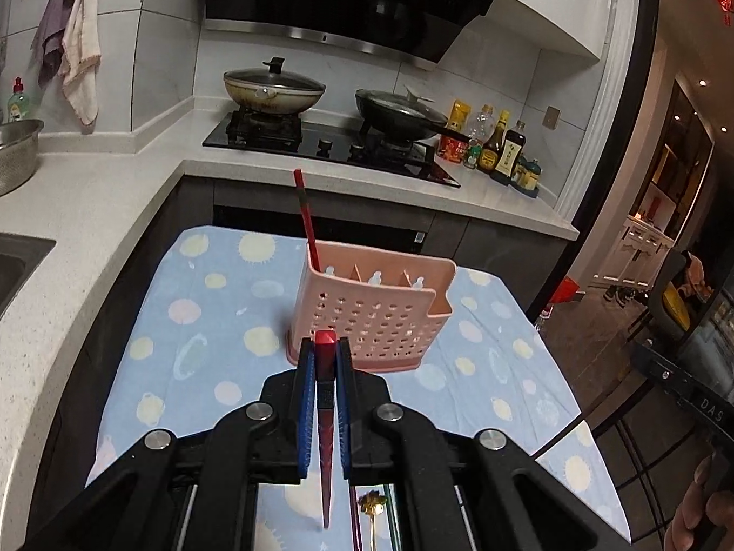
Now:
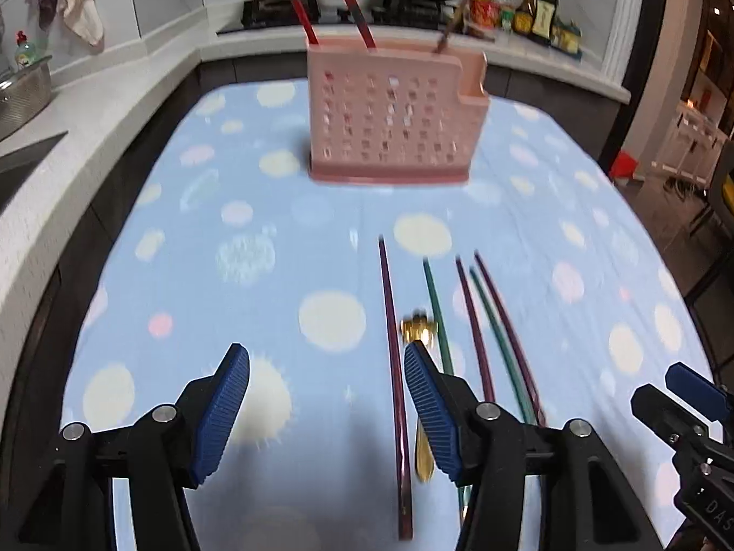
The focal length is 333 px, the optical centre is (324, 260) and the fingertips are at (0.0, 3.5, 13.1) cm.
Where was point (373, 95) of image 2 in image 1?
[357, 314]
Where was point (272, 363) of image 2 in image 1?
[266, 524]
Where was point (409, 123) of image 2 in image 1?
[381, 333]
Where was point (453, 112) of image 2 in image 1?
[420, 324]
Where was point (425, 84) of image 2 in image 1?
[402, 308]
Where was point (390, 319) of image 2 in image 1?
[352, 498]
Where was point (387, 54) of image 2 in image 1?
[376, 284]
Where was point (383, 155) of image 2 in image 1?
[354, 352]
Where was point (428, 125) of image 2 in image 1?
[396, 334]
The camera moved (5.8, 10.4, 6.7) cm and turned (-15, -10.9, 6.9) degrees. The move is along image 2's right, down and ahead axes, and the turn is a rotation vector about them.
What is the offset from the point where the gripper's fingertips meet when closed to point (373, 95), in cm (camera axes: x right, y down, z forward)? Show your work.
Match in image 1: (357, 314)
Lens distortion: too large to triangulate
Estimated depth ≈ 27.0 cm
Right of the camera ≈ 4.4 cm
Down from the camera ≈ -14.7 cm
From the fingertips = (right, down, depth) − fingertips = (4.4, -14.7, 27.0) − (0.0, 3.5, 13.1) = (4.4, -18.2, 13.9) cm
Between the fingers? no
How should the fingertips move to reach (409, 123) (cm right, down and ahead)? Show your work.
Match in image 1: (381, 333)
Lens distortion: too large to triangulate
Estimated depth ≈ 29.2 cm
Right of the camera ≈ 8.1 cm
Down from the camera ≈ -13.0 cm
From the fingertips = (right, down, depth) − fingertips = (8.1, -13.0, 29.2) − (0.0, 3.5, 13.1) = (8.1, -16.5, 16.1) cm
Between the fingers? no
